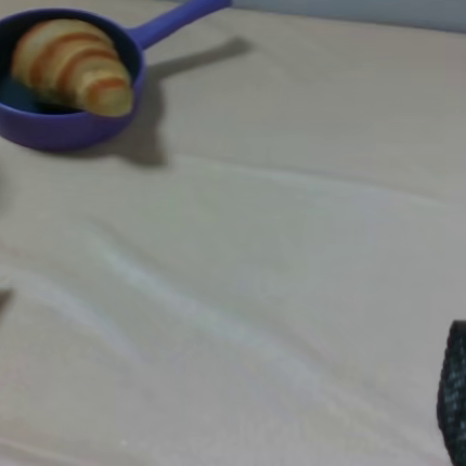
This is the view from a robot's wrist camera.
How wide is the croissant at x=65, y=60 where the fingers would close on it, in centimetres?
About 6.7 cm.
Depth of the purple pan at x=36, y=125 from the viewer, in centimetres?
It's about 50.3 cm away.
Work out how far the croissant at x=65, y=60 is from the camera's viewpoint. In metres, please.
It's 0.498 m away.
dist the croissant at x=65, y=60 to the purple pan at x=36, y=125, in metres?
Roughly 0.054 m in a straight line.
